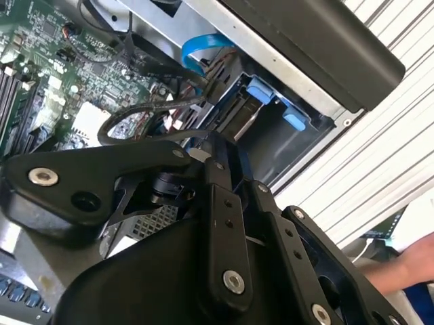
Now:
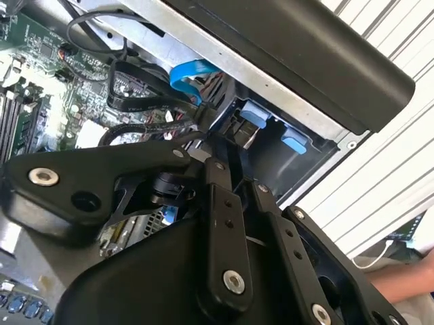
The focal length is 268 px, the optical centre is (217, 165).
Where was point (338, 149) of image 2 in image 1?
[335, 126]
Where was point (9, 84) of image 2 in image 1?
[8, 61]
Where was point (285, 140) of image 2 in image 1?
[286, 117]
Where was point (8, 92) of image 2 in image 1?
[7, 68]
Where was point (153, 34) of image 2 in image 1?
[164, 14]
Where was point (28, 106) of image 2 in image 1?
[26, 84]
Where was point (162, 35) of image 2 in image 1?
[172, 15]
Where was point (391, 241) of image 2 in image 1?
[371, 239]
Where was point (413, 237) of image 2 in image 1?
[391, 236]
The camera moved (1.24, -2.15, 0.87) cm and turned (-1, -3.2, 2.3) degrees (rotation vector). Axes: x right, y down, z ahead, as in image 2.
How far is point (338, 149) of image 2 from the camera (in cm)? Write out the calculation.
Same point in image 1: (335, 126)
Lens distortion: small
With the camera's turn undone = (335, 126) rotated by (1, 3.2, -2.3) degrees = (352, 115)
Disparity in y = 115 − 149 = -34 px
Pixels from centre = 115 − 165 = -50 px
Depth = (focal length × move down − pixels from centre × move ahead) ÷ disparity = (268 × (-2.15) − (-50) × 0.87) ÷ (-34) = (-576.2 − (-43.5)) ÷ (-34) = -532.7 ÷ (-34) = 15.7 cm
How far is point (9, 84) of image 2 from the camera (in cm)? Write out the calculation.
Same point in image 1: (8, 61)
Lens distortion: small
With the camera's turn undone = (8, 61) rotated by (1, 3.2, -2.3) degrees = (26, 68)
Disparity in x = 26 − 9 = 17 px
Pixels from centre = 26 − 217 = -191 px
Depth = (focal length × move right − pixels from centre × move ahead) ÷ disparity = (268 × 1.24 − (-191) × 0.87) ÷ 17 = (332.32 − (-166.17)) ÷ 17 = 498.49 ÷ 17 = 29.3 cm
